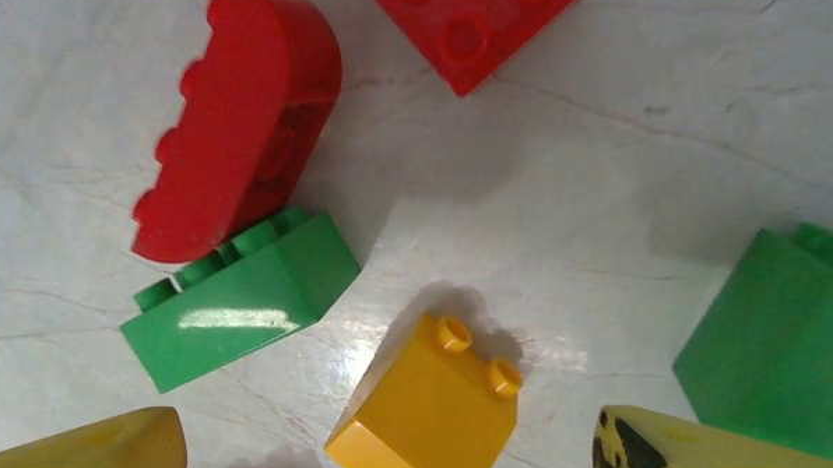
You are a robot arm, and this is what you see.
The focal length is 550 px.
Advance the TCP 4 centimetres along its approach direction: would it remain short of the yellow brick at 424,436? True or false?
False.
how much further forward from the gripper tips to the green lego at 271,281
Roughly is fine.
3 centimetres.
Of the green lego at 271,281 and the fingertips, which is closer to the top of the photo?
The green lego at 271,281 is nearer the top of the photo than the fingertips.
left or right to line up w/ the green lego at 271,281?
Left.
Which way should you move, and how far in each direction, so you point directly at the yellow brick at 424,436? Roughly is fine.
Right 1 centimetre, down 2 centimetres.
